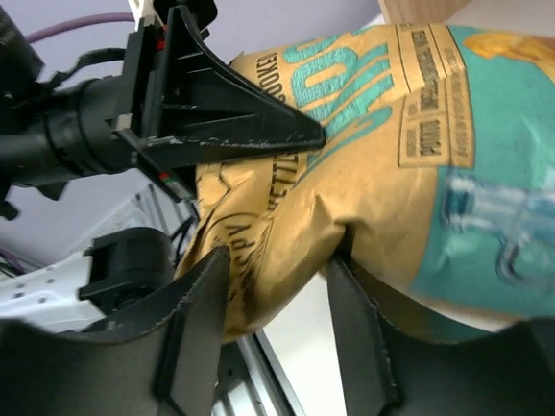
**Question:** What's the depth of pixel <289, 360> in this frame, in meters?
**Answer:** Around 0.361 m

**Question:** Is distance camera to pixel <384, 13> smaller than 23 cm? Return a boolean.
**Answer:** False

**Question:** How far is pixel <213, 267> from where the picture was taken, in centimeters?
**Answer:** Around 12.1 cm

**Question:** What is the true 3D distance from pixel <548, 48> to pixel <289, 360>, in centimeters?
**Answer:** Around 31.8 cm

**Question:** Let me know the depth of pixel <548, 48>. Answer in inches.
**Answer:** Around 5.3 in

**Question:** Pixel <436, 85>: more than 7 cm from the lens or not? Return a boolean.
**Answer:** True

